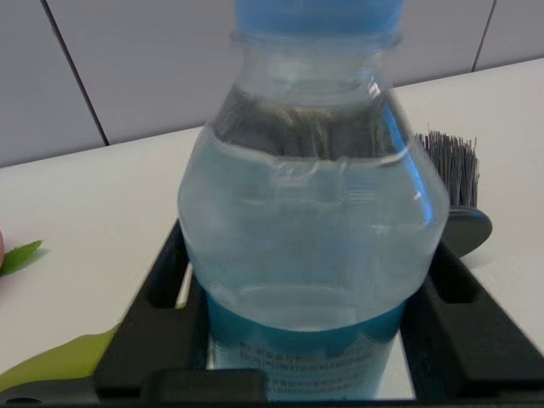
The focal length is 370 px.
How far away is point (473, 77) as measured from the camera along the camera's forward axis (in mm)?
411

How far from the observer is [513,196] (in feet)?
0.890

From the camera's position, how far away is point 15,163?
34.3 centimetres

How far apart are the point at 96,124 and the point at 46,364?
0.239 meters

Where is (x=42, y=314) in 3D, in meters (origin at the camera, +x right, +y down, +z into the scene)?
(-0.140, 0.067, 0.219)

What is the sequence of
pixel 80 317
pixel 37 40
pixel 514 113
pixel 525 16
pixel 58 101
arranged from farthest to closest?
1. pixel 525 16
2. pixel 514 113
3. pixel 58 101
4. pixel 37 40
5. pixel 80 317

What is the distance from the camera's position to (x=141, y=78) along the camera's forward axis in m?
0.325

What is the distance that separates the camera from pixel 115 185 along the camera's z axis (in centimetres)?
30.9

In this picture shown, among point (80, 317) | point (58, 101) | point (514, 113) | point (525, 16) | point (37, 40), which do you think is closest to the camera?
point (80, 317)

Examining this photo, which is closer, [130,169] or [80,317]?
[80,317]

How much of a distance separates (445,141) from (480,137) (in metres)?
0.122

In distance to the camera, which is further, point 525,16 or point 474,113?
point 525,16

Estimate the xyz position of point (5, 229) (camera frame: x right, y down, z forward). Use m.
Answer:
(-0.204, 0.020, 0.276)

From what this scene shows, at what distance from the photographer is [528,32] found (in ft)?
1.332

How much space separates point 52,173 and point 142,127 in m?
0.090

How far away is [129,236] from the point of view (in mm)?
264

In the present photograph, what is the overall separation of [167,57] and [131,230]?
0.158 metres

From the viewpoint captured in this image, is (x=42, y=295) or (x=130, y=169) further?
(x=130, y=169)

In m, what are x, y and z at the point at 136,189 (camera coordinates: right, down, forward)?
(-0.113, -0.012, 0.302)

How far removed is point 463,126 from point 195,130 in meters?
0.258

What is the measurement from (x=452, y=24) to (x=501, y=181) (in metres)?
0.189

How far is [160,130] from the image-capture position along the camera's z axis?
1.191 feet

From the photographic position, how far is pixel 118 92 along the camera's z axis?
0.328 meters
